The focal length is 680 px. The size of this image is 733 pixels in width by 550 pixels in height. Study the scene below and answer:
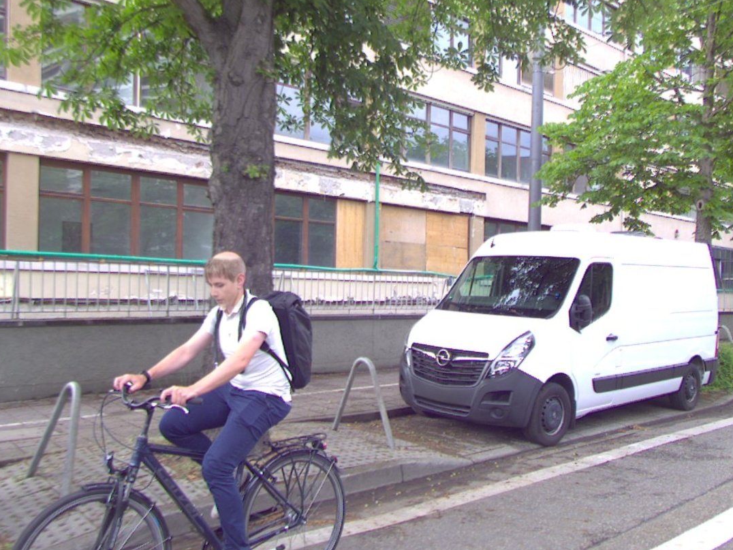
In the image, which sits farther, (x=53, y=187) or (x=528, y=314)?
(x=53, y=187)

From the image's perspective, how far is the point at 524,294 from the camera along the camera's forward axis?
9.47 metres

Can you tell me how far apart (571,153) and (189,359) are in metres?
12.0

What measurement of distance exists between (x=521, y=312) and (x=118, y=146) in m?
14.2

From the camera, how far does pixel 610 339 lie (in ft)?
26.7

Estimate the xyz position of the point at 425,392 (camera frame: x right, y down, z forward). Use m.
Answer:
(0.68, 1.31, 7.78)

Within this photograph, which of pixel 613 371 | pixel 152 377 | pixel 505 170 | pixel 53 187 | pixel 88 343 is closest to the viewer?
pixel 152 377

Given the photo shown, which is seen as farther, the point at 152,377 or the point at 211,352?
the point at 211,352

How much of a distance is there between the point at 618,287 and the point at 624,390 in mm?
1243

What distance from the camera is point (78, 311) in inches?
354

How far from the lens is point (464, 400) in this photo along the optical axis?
289 inches

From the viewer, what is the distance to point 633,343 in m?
8.55

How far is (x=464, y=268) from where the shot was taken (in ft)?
29.8

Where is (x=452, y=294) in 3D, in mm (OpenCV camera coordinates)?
(1135, 249, 8854)

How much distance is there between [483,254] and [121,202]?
12.7 metres

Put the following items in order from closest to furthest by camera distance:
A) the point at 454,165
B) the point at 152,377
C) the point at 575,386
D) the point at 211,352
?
the point at 152,377 < the point at 211,352 < the point at 575,386 < the point at 454,165

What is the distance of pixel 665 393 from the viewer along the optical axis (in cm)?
979

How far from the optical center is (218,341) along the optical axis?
356 centimetres

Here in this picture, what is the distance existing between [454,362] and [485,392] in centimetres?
53

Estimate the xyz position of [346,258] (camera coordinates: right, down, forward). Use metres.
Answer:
(-0.71, -0.53, 23.81)

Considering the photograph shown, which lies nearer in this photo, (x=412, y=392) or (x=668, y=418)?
(x=412, y=392)

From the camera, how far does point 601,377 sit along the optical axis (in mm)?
8079

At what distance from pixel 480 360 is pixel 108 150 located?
14.3 metres
